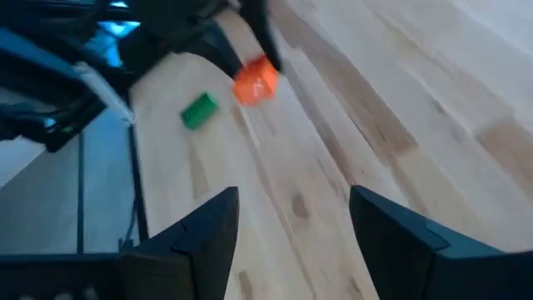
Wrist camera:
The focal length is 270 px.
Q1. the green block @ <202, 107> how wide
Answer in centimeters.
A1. 3.6cm

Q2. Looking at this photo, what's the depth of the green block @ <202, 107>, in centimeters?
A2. 44.9cm

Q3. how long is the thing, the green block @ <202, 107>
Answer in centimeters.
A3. 6.8cm

